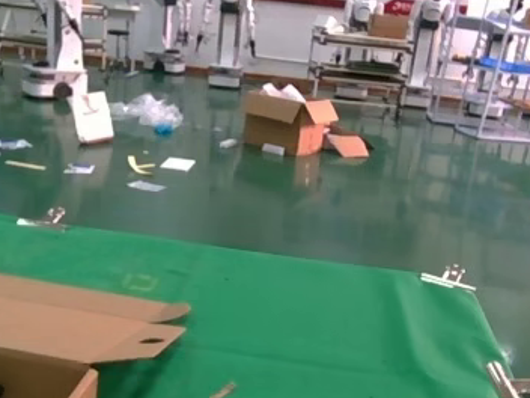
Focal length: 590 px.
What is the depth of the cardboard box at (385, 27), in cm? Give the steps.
Physical span: about 41.2 cm
Edges: (369, 27), (407, 27)
Span in the image = 407 - 369 = 38 px
Depth = focal length * physical span / span in the image = 590 * 41.2 / 38 = 639.7 cm
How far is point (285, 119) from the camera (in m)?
4.411
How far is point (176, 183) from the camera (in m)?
3.707
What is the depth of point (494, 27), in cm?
619.7
